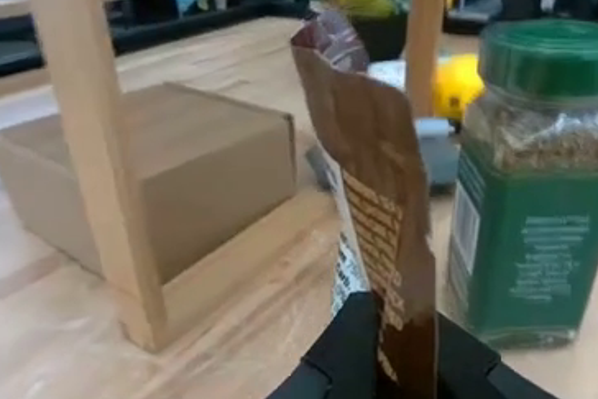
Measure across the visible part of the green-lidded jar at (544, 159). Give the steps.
True size ≈ 10.9 cm
Endpoints: (525, 344), (560, 21)
Size in the image = √((560 - 525)² + (344 - 21)²) = 325 px
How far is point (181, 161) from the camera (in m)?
0.222
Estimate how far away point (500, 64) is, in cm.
15.2
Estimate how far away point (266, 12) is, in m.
0.814
